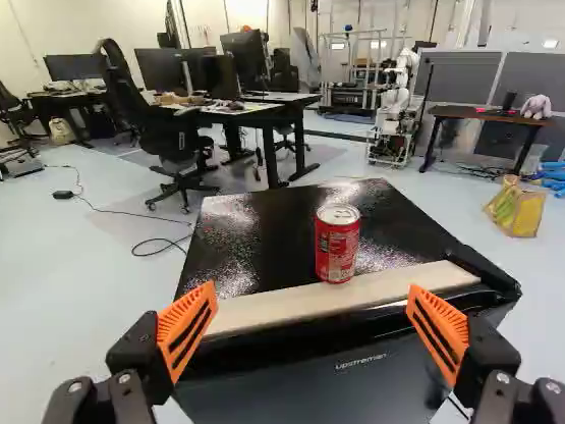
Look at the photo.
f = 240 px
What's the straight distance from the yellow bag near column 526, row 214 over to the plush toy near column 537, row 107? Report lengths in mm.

1274mm.

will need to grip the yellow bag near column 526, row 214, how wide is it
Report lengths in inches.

15in.

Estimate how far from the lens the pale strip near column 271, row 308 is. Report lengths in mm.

318mm.

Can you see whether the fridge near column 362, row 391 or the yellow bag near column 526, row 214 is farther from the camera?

The yellow bag.

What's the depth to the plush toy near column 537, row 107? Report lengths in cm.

221cm.

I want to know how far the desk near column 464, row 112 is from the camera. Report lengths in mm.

2542mm.

